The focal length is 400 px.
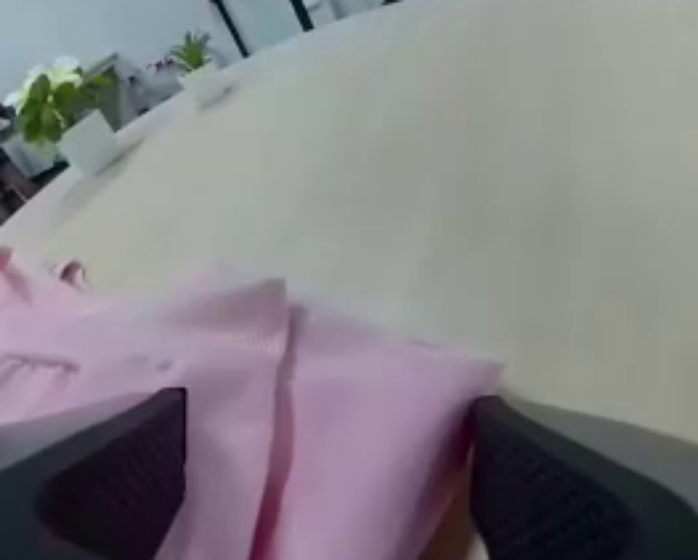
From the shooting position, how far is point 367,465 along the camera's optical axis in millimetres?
108

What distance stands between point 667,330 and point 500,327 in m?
0.055

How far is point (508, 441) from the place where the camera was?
0.078m

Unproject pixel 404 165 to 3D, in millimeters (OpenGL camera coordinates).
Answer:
(32, 63, -218)

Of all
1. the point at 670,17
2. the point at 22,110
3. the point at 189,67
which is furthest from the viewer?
the point at 189,67

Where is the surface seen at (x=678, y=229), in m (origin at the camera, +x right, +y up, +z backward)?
(0.125, 0.014, -0.129)

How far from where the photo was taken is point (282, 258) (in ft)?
0.663

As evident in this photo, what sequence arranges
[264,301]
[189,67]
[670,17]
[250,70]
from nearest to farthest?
[264,301], [670,17], [189,67], [250,70]

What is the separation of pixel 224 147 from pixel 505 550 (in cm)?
34.1

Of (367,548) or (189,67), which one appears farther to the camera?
(189,67)

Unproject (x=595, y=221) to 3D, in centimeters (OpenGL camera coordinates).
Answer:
(10.0, 2.0, -14.7)

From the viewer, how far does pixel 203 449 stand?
5.15 inches

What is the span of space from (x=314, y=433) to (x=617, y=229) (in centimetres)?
13.3

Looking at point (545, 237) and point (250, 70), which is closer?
point (545, 237)

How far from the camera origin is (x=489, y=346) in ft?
0.441

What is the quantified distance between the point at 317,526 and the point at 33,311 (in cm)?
24.1

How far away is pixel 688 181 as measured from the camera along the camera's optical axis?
0.138 metres

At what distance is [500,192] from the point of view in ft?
0.581

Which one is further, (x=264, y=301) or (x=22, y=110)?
(x=22, y=110)

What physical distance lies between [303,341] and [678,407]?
0.400 feet

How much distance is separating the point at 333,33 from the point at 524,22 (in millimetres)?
278

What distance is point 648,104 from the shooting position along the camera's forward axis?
0.174 metres

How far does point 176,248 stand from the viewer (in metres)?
0.247
